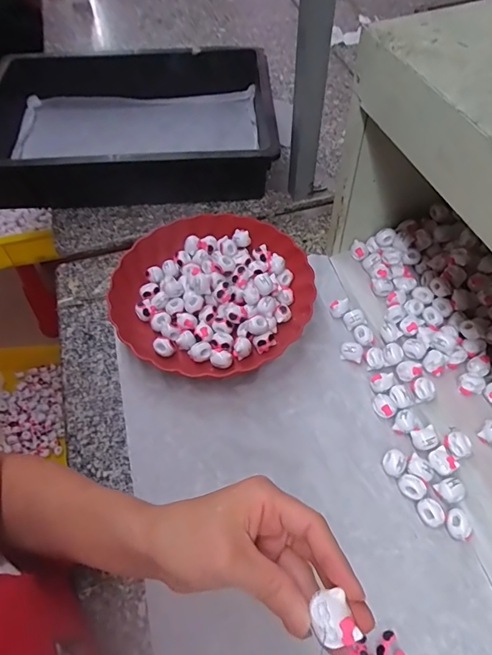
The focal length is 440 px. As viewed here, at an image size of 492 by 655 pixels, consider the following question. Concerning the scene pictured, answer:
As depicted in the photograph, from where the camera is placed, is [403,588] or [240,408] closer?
[403,588]

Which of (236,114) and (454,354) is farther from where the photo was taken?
(236,114)

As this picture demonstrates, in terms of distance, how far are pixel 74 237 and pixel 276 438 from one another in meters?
0.411

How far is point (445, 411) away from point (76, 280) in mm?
490

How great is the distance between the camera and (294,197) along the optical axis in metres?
0.666

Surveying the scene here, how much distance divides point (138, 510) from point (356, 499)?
0.237 m

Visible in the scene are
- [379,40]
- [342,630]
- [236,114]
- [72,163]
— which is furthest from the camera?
[236,114]

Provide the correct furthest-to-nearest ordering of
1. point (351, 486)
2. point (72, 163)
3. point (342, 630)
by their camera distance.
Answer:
point (72, 163), point (351, 486), point (342, 630)

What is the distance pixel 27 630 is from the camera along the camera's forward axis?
242mm

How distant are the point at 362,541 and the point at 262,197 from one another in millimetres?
490

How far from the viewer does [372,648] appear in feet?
1.186

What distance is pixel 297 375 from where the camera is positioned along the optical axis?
1.662ft

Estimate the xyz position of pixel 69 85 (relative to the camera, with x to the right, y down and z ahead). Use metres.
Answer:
(-0.335, -0.460, 0.828)

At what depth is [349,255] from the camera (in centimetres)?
58.3

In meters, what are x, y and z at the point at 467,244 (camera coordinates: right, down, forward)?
(0.266, -0.100, 0.523)

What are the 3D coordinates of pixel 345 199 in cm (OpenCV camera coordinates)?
(11.8, -15.1, 51.4)

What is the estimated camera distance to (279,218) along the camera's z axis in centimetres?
66.2

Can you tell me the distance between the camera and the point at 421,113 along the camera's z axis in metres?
0.334

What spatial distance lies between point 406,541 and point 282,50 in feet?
3.176

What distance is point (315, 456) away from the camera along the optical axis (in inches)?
17.80

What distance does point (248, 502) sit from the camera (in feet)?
0.848

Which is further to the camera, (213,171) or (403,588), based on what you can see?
(213,171)

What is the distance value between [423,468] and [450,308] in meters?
0.196
